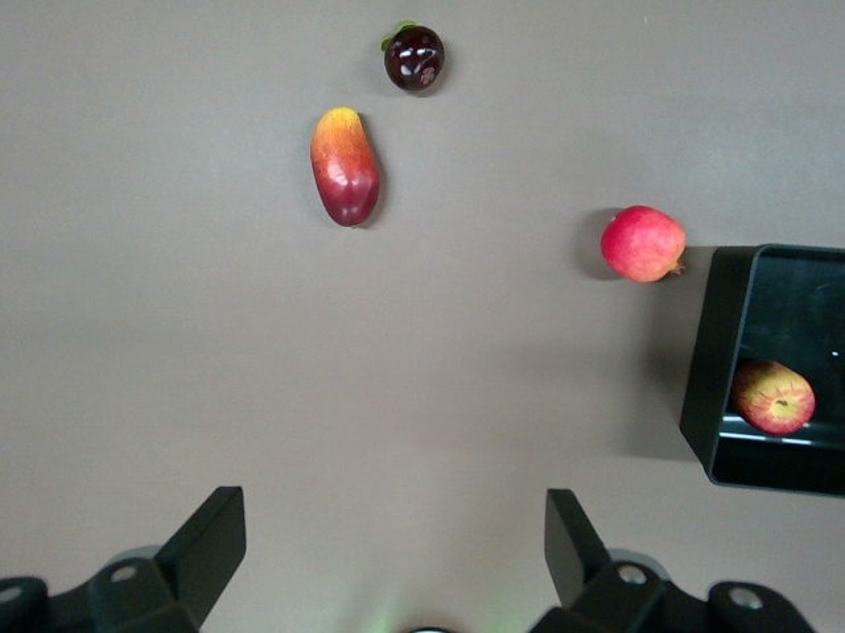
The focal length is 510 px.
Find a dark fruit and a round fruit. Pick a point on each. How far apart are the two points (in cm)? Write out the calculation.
Dark fruit: pixel (413, 57), depth ≈ 49.4 cm
Round fruit: pixel (643, 244), depth ≈ 49.4 cm
Offset in the image plane ≈ 28.8 cm
Depth offset = 49.4 - 49.4 = 0.0 cm
Straight-line distance = √(offset in the image plane² + depth offset²) = √(28.8² + 0.0²) = 28.8 cm
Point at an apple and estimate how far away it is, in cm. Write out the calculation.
Location: (773, 396)
Edges: (757, 428), (788, 368)
Apparent size = √((788 - 757)² + (428 - 368)²) = 68 px
Real size ≈ 6.9 cm
Depth = focal length × real size / apparent size = 510 × 6.9 / 68 = 51.8 cm
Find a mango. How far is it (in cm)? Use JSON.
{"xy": [343, 166], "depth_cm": 52.1}
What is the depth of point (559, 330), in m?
0.590
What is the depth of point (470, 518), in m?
0.655
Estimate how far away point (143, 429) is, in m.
0.671
